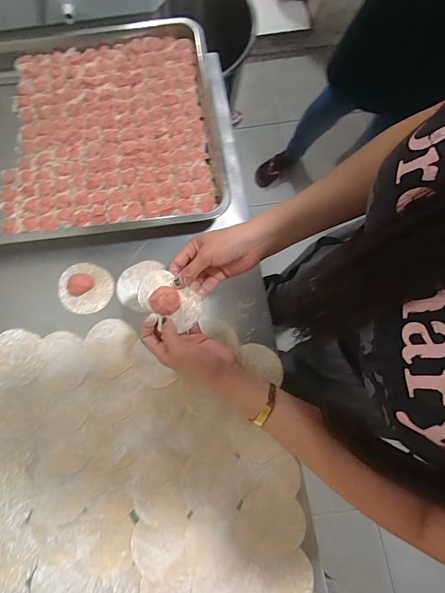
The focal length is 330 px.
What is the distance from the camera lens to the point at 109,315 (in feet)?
1.664

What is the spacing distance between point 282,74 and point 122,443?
73.67 inches

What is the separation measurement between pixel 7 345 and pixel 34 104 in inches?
16.40

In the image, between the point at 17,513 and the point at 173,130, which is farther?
the point at 173,130

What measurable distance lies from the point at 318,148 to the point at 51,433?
146.2 cm

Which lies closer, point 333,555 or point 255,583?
point 255,583

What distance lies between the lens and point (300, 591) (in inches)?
17.16

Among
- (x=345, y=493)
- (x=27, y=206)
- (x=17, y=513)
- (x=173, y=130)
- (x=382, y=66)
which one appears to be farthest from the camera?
(x=382, y=66)

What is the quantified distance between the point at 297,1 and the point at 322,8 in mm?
148

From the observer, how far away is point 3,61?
0.542m

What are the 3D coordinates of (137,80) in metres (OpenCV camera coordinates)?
(-0.159, -0.382, 0.565)

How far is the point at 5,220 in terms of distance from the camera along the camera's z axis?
18.45 inches

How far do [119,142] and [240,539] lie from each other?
61.8cm

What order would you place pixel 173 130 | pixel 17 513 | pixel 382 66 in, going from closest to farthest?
pixel 17 513, pixel 173 130, pixel 382 66

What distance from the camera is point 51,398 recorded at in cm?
44.3

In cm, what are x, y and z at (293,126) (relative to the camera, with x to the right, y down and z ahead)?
(29.7, -79.5, 161.6)

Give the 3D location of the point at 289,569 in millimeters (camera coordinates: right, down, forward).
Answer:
(77, 350, 441)

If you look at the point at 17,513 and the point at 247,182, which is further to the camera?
the point at 247,182

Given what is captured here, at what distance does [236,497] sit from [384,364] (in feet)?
1.080

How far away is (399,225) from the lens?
23.0cm

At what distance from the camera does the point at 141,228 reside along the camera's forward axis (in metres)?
0.485

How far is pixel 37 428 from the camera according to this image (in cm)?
42.9

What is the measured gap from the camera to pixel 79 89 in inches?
21.48
